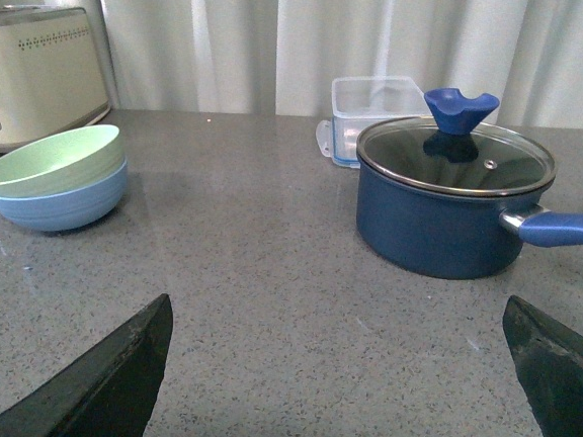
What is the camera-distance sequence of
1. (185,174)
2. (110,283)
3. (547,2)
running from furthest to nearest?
(547,2)
(185,174)
(110,283)

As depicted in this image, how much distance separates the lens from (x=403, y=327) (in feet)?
0.982

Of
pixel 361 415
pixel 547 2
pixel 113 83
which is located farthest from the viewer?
pixel 113 83

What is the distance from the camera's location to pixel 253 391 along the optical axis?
0.255 meters

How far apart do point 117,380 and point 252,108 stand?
0.729 meters

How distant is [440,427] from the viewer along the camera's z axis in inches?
9.18

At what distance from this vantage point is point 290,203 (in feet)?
1.513

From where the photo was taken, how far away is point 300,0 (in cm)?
63.9

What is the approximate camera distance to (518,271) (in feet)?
1.160

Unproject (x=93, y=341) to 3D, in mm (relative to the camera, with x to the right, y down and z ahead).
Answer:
(-143, 89, 293)

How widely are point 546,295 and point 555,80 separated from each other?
19.94 inches

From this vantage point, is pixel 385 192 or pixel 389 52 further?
pixel 389 52

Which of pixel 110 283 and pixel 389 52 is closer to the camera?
pixel 110 283

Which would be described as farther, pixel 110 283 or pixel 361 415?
pixel 110 283

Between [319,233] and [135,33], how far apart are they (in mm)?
539

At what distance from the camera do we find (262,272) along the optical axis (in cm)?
35.6

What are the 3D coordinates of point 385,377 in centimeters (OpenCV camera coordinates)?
(6.1, 10.4, 26.3)

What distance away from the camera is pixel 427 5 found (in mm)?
620

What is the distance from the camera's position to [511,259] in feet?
1.137

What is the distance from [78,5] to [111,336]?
31.09 inches

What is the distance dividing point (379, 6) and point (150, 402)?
0.696m

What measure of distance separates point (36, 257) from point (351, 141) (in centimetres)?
37.6

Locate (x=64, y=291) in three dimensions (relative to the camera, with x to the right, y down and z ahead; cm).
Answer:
(-19.0, 6.1, 33.8)
